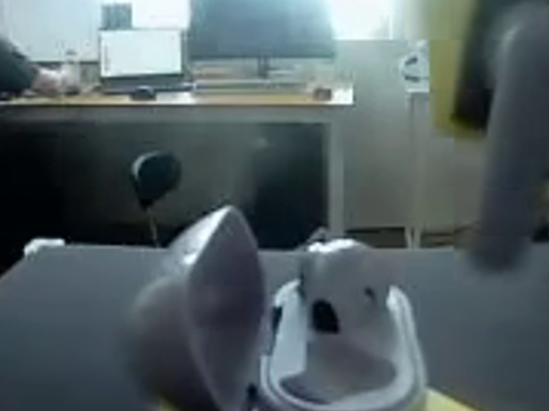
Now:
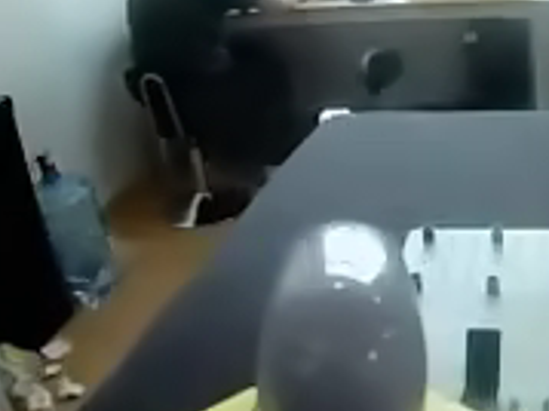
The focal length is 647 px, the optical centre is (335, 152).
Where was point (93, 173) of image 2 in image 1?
out of view
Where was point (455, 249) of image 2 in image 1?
out of view
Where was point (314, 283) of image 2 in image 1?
moved
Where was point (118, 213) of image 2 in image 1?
out of view
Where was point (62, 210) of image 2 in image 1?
out of view
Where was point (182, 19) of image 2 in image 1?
out of view
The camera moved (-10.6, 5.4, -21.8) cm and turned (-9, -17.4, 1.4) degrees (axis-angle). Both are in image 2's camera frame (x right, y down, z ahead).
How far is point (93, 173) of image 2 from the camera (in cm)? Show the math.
Match in image 1: out of view, so can't triangulate
Depth by eye: about 247.1 cm
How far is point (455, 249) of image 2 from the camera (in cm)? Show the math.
Match in image 1: out of view, so can't triangulate
Depth by eye: about 53.5 cm
